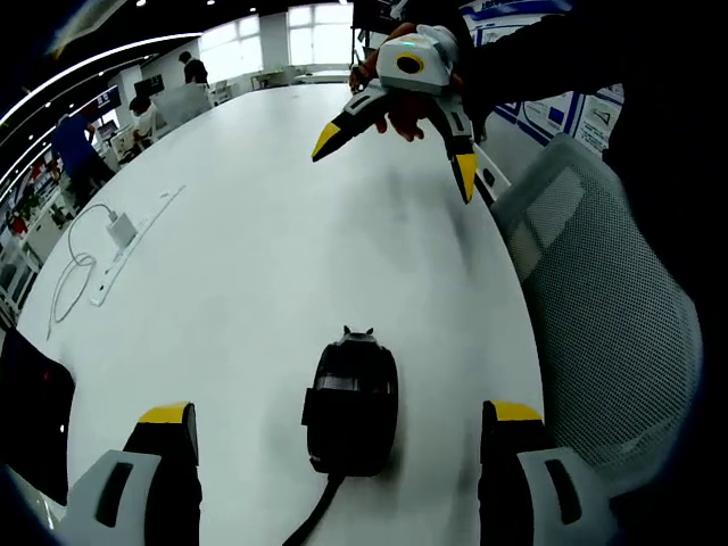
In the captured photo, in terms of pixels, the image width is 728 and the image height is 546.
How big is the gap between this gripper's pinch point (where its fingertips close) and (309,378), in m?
0.08

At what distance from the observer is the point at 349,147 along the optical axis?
1.475 feet

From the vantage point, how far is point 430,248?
0.28m

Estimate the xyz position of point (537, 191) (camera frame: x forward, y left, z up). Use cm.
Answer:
(27.1, -29.5, 15.3)

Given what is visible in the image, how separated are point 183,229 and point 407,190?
353 millimetres

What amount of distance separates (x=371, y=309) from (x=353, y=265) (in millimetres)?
57

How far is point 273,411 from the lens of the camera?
6.74 inches

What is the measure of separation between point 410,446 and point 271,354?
0.14m

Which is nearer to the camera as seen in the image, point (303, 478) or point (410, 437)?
point (303, 478)

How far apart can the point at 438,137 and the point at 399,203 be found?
39.7cm

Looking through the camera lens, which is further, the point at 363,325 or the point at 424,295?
the point at 424,295

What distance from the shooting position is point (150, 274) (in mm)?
249

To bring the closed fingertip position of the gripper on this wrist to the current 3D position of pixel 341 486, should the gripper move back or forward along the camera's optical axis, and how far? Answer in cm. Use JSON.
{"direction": "forward", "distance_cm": 2.3}

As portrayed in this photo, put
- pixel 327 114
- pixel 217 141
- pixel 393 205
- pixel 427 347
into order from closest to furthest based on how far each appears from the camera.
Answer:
pixel 427 347 → pixel 393 205 → pixel 217 141 → pixel 327 114

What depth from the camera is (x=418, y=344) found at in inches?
8.17

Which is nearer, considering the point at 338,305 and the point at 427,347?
the point at 427,347

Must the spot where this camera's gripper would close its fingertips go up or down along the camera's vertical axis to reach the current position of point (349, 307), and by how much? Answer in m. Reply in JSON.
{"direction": "up", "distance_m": 0.041}

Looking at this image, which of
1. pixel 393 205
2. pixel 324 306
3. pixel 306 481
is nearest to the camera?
pixel 306 481

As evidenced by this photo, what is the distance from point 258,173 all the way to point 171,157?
447 mm

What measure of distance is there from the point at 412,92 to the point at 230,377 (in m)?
0.34

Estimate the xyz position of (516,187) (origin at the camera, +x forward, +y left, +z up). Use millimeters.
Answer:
(293, -267, 162)

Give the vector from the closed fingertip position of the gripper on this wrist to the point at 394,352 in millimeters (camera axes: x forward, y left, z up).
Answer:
(88, -35, 4)

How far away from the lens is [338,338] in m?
0.21

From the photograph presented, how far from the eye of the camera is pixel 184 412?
0.07 metres

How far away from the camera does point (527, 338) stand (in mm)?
208

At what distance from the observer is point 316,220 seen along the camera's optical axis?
30.1 cm

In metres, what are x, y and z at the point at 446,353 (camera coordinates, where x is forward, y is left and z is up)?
(0.202, -0.088, -0.058)
